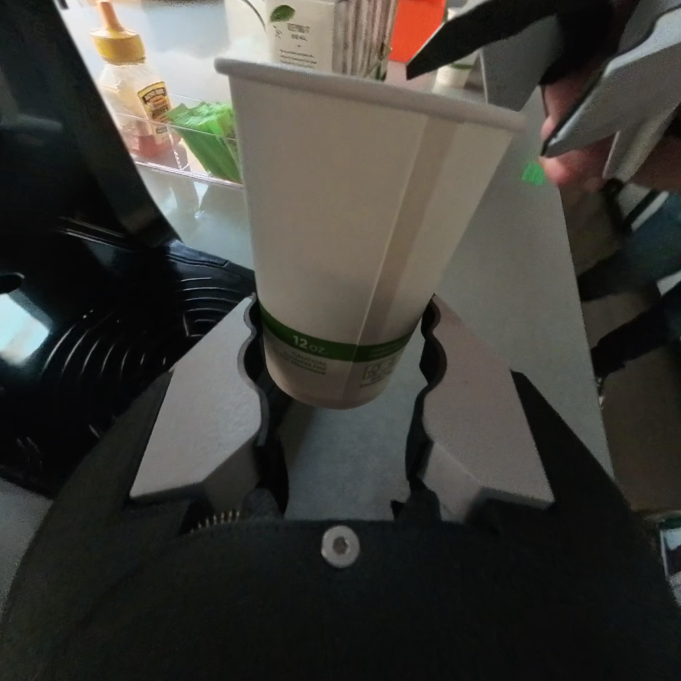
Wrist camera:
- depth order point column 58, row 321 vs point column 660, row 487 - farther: point column 660, row 487
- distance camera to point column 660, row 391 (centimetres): 156.9
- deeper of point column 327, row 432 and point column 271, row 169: point column 327, row 432
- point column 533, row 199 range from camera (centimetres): 39.6
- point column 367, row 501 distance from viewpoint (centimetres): 17.8
